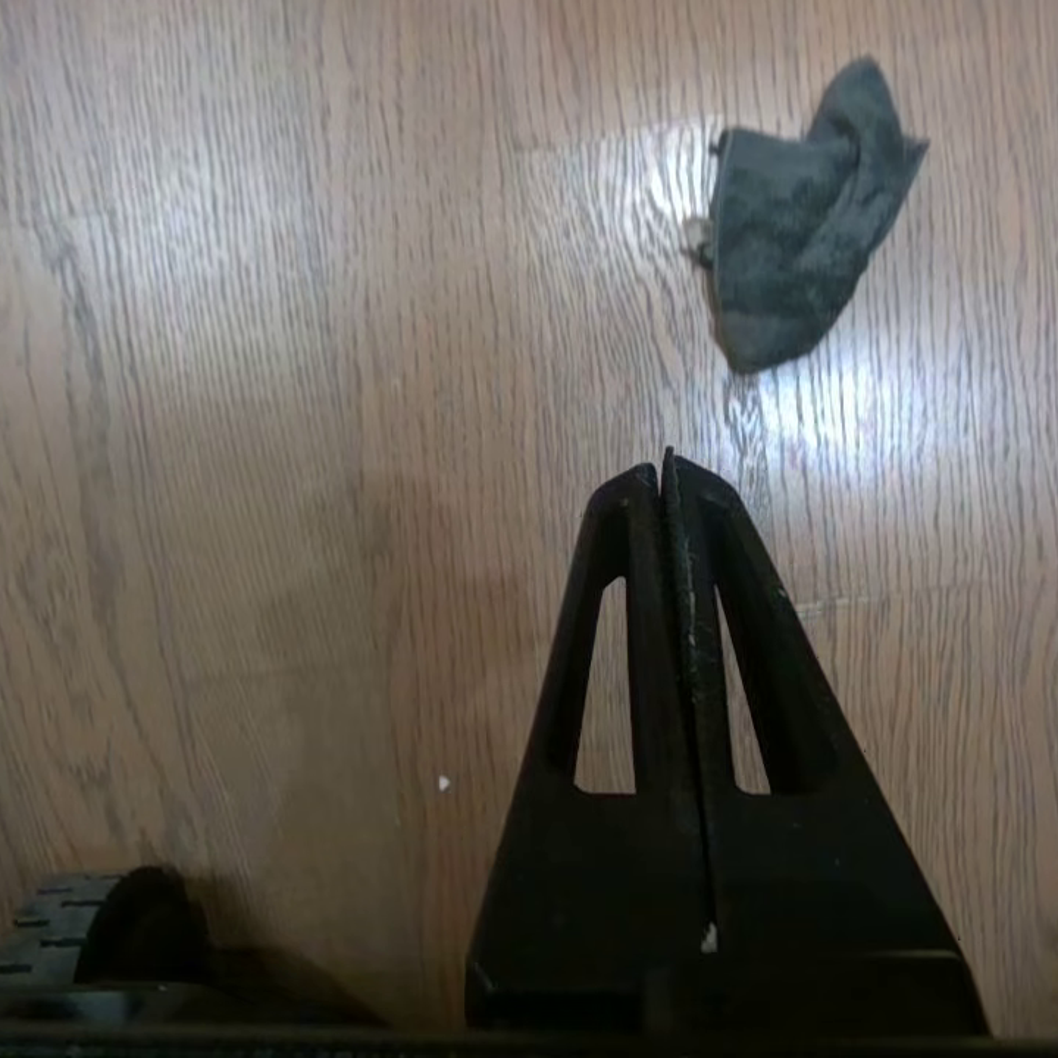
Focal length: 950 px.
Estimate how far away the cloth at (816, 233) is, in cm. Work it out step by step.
Actual size ≈ 10.4 cm
Edges: (763, 133), (851, 298)
Size in the image = √((851 − 763)² + (298 − 133)²) = 187 px
Depth = focal length × actual size / size in the image = 950 × 10.4 / 187 = 52.8 cm
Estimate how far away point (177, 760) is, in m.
0.607
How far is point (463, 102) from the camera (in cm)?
57.0
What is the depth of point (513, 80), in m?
0.567
